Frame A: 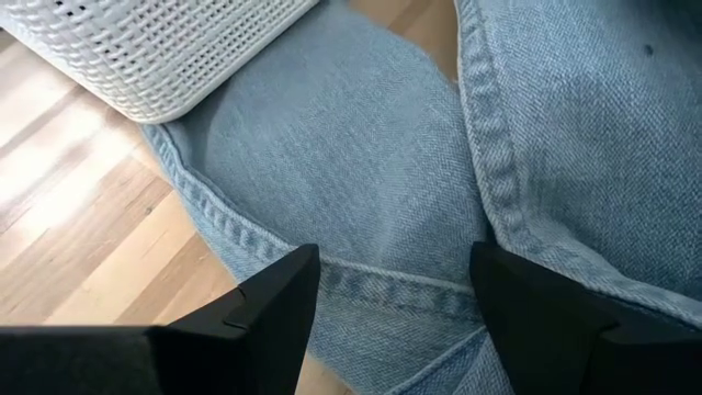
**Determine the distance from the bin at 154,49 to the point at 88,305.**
About 0.114 metres.

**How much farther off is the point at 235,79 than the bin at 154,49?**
About 0.043 metres.

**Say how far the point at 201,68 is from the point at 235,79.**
About 0.024 metres.

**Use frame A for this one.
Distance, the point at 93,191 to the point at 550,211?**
About 0.210 metres.

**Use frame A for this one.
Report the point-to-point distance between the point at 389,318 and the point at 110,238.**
About 0.139 metres.

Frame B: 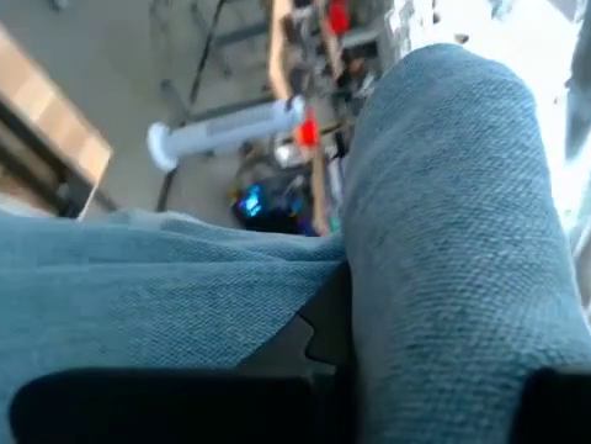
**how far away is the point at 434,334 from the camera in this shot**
About 0.060 metres.

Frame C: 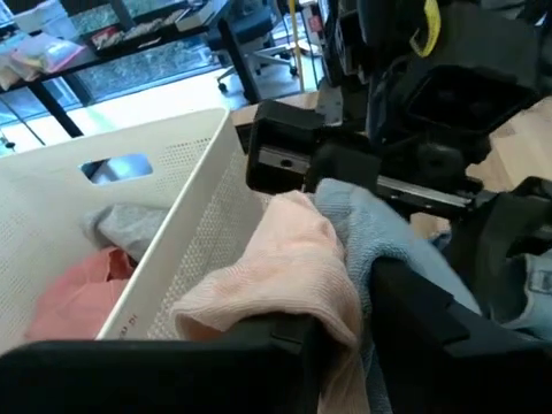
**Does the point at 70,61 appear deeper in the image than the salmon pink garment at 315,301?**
Yes.

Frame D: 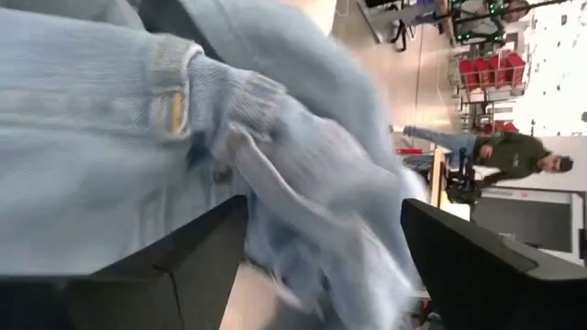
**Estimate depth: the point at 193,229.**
About 0.077 metres.

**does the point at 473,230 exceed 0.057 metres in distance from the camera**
Yes.

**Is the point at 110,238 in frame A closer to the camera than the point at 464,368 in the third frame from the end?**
No.

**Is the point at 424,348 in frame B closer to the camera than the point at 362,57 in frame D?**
Yes.

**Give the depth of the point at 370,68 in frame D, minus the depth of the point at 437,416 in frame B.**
2.511 metres.

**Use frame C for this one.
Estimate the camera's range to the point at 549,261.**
About 0.193 metres.

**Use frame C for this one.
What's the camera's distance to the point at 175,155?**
About 0.359 metres.

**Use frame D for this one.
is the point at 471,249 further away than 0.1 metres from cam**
No.

